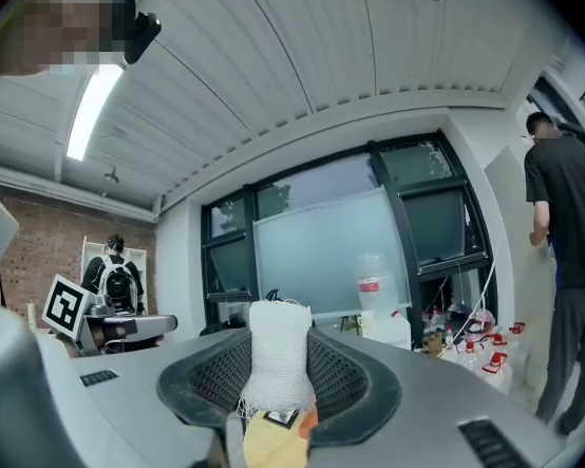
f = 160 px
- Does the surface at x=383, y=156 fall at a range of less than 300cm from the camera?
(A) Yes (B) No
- (A) Yes
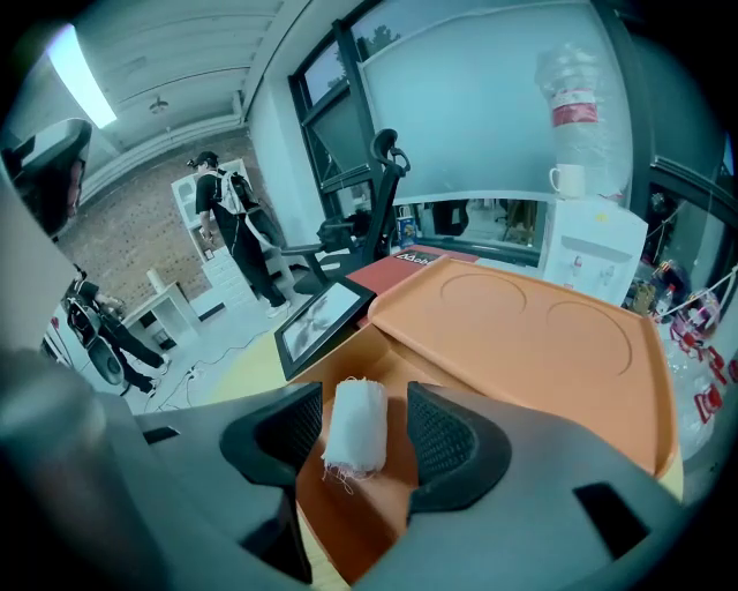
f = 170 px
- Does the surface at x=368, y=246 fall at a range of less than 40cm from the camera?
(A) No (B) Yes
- (A) No
